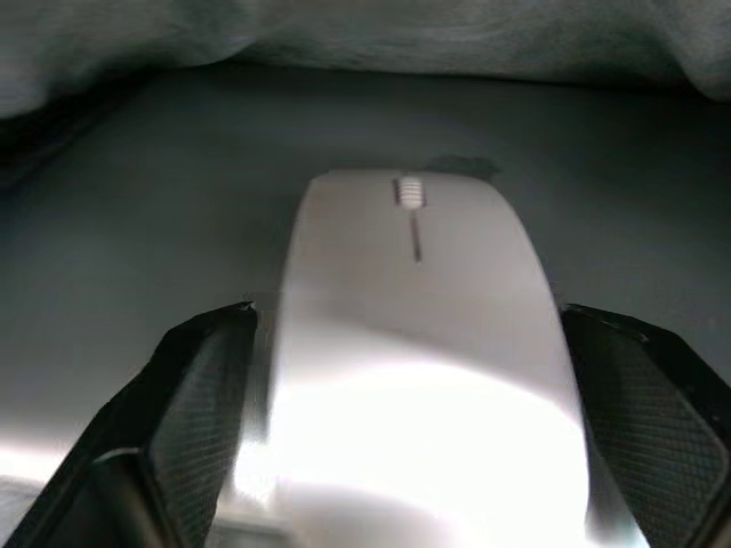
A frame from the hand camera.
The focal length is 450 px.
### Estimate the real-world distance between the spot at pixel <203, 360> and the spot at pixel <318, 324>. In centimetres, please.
Around 2.0 cm.

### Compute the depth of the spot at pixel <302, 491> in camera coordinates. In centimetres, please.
Around 6.8 cm.

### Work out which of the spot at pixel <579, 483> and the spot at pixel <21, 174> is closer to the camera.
The spot at pixel <579, 483>.

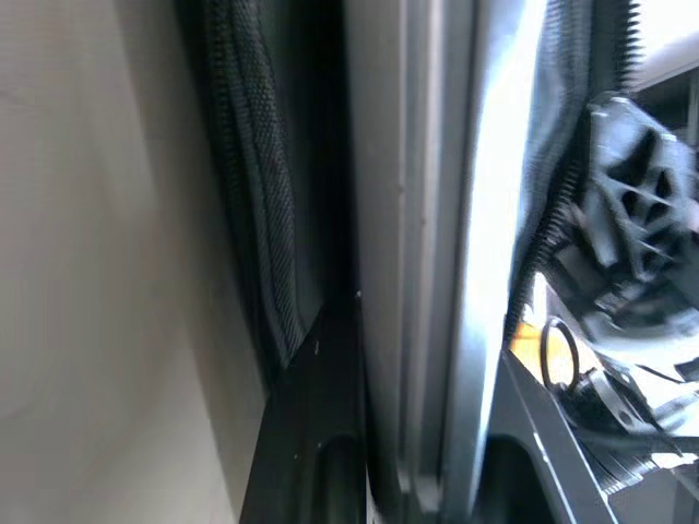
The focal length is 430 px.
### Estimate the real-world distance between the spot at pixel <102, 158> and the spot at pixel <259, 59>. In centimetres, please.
Around 3.1 cm.

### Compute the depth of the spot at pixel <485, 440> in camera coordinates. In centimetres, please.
Around 5.9 cm.

